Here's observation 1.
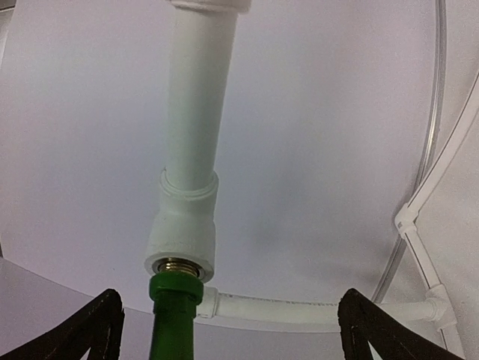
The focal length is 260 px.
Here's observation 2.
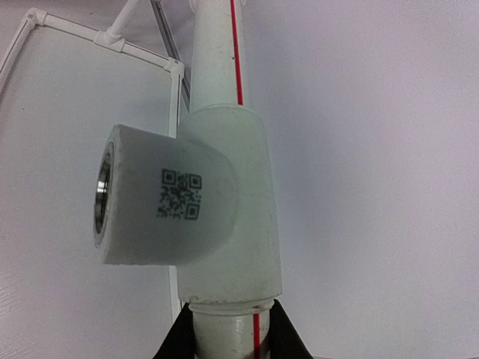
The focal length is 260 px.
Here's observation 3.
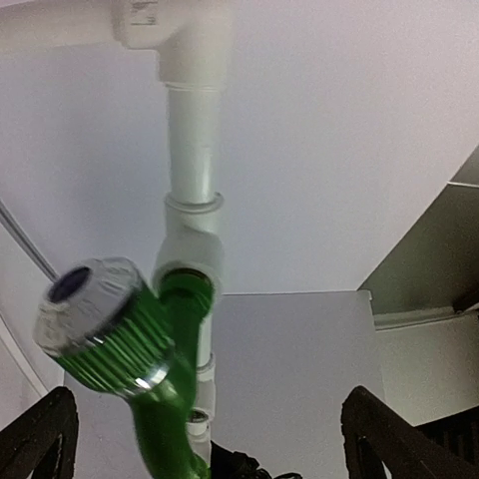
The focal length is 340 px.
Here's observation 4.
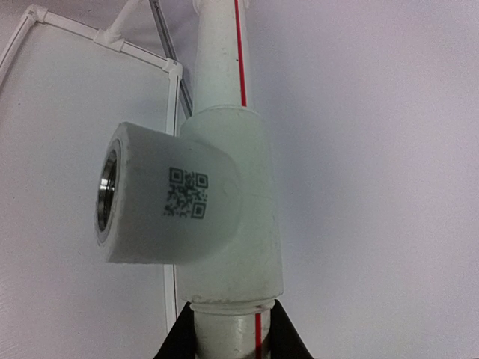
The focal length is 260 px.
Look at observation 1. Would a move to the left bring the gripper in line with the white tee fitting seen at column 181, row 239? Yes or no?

yes

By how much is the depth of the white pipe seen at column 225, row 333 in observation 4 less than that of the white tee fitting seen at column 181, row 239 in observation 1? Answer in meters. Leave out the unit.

0.06

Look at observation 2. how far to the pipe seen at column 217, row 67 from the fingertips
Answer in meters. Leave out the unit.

0.09

